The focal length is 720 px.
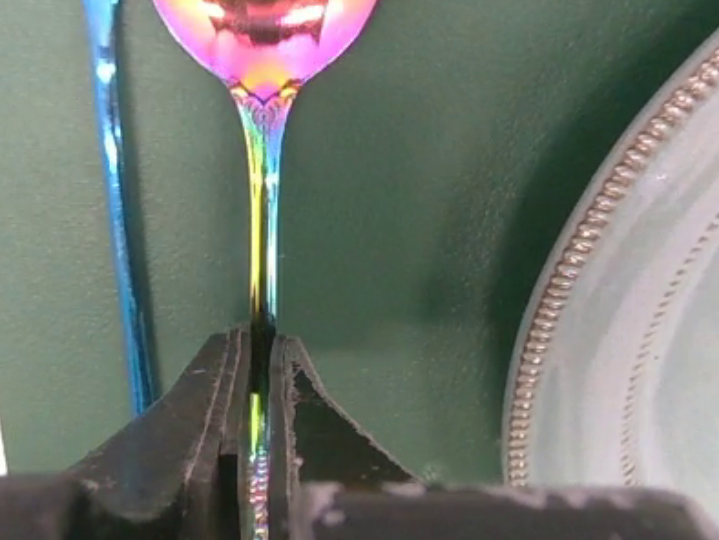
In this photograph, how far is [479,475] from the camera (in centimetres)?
18.2

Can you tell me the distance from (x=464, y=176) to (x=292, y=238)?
0.037 m

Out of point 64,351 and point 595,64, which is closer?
point 595,64

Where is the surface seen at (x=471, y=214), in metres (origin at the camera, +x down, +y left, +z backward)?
(-0.011, -0.023, -0.149)

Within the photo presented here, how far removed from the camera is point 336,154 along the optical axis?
141mm

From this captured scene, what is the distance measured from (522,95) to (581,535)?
0.116 meters

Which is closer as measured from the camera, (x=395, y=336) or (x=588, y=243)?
(x=588, y=243)

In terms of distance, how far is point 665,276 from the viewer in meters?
0.145

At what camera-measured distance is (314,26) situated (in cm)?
11.5

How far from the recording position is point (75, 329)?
15.6 centimetres

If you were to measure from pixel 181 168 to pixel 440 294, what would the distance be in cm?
6.1

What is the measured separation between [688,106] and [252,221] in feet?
0.264

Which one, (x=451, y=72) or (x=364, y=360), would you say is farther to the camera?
(x=364, y=360)

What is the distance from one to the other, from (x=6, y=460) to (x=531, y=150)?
145 mm

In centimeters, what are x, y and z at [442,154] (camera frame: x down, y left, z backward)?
(-2.3, -1.6, -14.2)

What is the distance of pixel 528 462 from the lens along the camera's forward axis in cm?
15.8

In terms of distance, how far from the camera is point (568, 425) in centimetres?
15.8

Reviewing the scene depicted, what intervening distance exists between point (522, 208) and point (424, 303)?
0.029 m

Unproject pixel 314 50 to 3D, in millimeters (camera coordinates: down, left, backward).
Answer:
(-36, 8, -118)

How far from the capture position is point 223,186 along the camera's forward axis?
0.143 metres

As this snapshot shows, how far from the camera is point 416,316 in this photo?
0.159m
